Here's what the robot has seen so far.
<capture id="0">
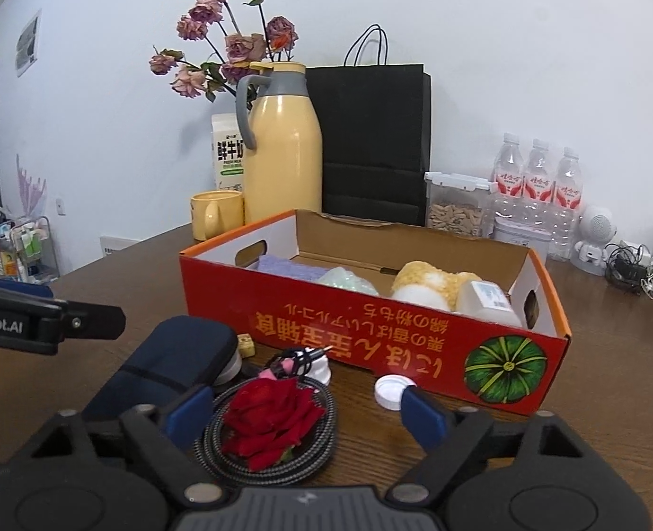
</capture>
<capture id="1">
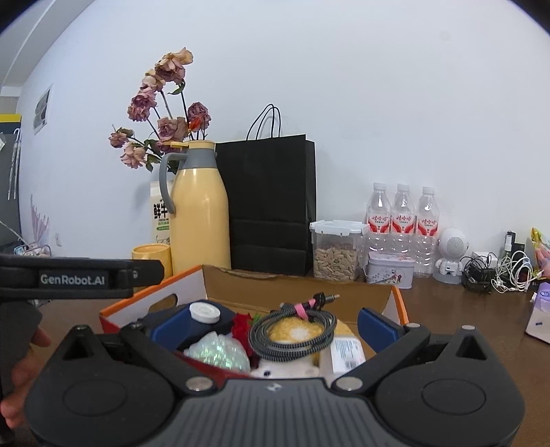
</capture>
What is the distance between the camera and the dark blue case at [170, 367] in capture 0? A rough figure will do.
21 cm
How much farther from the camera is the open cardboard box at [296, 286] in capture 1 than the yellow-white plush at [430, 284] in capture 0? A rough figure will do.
9 cm
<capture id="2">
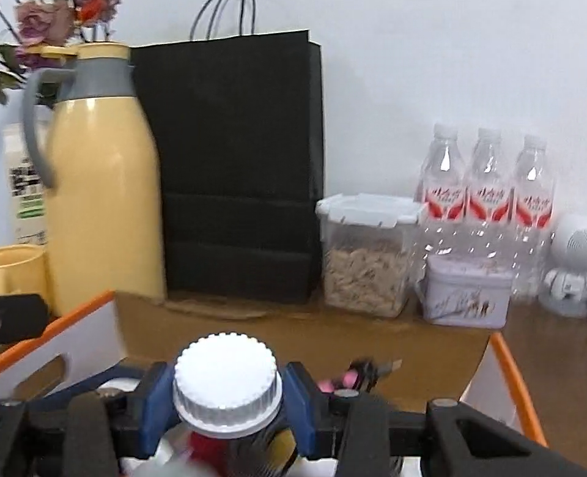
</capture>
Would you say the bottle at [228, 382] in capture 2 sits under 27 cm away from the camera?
Yes
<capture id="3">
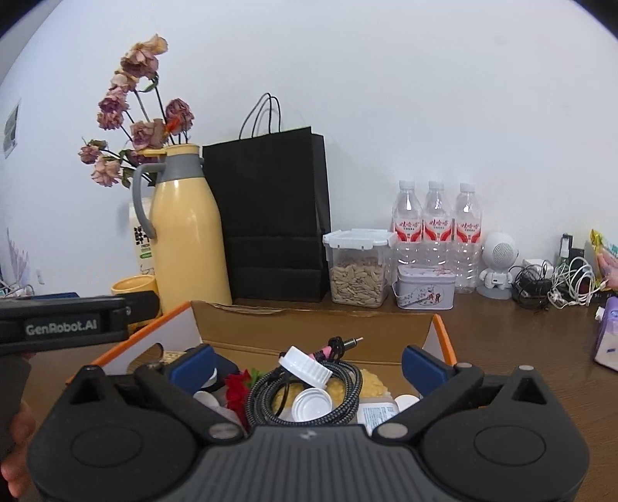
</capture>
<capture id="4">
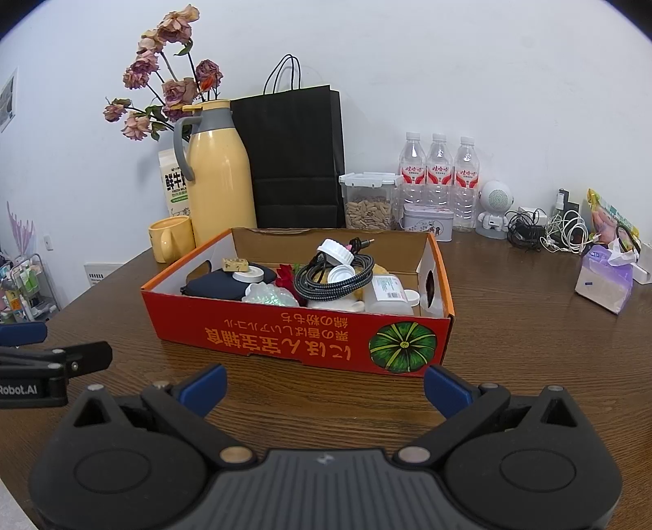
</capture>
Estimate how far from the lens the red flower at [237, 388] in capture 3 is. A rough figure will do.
22 cm
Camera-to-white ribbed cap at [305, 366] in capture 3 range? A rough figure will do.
20 cm
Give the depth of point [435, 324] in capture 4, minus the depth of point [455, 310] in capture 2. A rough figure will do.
-27 cm
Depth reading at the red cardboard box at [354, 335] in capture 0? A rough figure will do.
25 cm
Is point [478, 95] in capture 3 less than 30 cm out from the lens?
No
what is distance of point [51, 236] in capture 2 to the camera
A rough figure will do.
46 cm
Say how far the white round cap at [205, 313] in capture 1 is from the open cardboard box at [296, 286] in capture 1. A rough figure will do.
15 cm
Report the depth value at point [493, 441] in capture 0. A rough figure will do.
8 cm
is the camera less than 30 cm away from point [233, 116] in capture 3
No
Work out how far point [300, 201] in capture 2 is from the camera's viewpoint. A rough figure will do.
54 cm
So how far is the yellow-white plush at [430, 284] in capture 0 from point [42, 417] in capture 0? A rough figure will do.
35 cm
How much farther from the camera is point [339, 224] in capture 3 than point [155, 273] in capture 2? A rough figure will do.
11 cm
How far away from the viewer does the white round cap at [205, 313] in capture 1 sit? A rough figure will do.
31 cm
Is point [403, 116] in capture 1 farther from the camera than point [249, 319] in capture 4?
Yes
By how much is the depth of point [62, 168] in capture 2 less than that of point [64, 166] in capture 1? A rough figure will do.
65 cm
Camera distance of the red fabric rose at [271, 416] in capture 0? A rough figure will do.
17 cm
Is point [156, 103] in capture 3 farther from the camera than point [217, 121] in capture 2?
Yes
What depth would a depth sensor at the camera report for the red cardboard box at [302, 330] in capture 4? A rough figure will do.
27 cm
